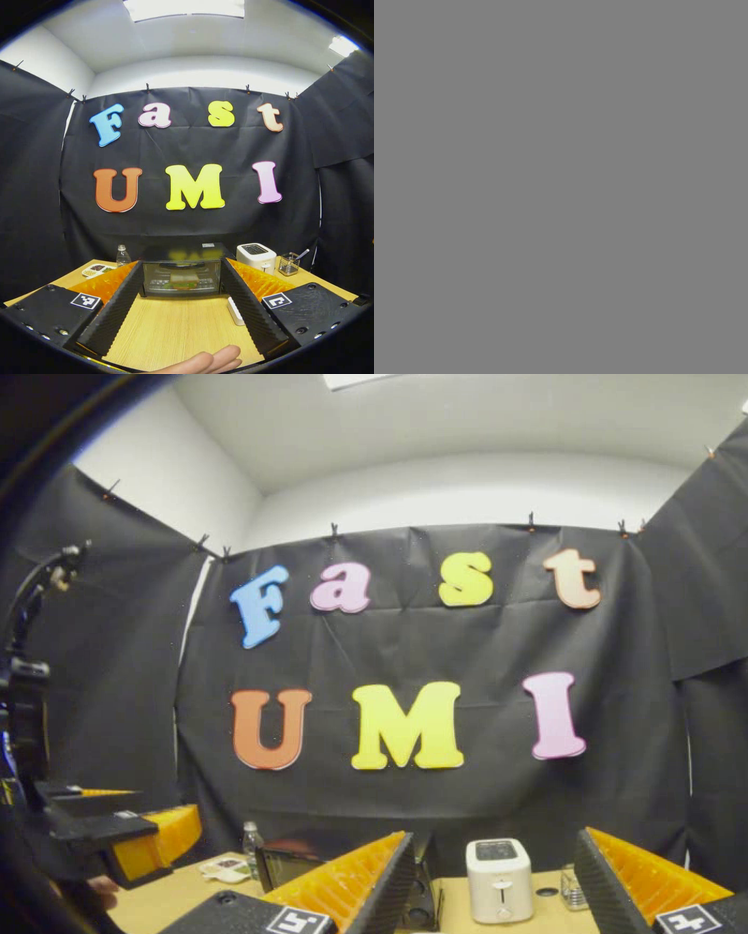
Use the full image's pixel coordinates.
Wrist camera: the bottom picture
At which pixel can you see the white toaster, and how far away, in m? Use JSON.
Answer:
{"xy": [498, 891], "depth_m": 0.462}

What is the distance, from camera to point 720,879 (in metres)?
0.364

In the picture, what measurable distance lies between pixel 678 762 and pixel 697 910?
3.702 ft

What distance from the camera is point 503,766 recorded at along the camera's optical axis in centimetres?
91.6

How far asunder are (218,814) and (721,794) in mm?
1610

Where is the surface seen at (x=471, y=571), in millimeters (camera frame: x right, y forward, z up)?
(336, 1213, 352)

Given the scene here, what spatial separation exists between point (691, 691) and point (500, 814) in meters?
0.758

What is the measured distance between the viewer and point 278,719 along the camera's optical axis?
114.4 centimetres

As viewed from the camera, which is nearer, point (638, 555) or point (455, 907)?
point (455, 907)

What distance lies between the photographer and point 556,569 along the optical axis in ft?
3.650

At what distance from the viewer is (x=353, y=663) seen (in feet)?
3.911

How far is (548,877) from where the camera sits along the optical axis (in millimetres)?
651

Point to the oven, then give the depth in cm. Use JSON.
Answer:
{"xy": [284, 866], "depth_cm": 54.5}

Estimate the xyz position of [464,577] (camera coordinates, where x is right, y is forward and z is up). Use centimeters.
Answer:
(31.2, 120.9, 32.1)

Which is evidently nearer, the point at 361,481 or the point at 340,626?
the point at 340,626

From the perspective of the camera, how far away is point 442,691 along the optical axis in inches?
42.25

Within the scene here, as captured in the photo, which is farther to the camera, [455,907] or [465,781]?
[465,781]

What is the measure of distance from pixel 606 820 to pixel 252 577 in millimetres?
1612

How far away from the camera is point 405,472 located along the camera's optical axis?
1.749 m
